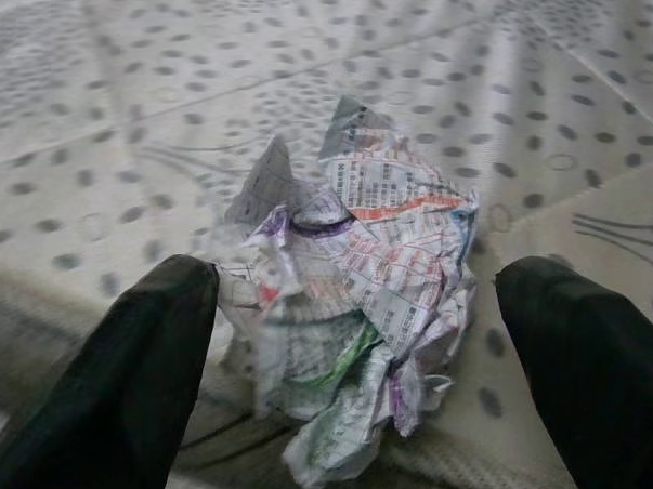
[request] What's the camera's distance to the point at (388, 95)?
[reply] Approximately 184 mm.
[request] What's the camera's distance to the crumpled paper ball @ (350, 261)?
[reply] Approximately 121 mm.
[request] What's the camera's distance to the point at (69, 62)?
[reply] Approximately 195 mm.
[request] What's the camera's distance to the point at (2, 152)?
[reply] Approximately 168 mm.
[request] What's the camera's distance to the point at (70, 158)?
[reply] Approximately 166 mm.
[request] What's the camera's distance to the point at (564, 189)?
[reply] Approximately 159 mm.
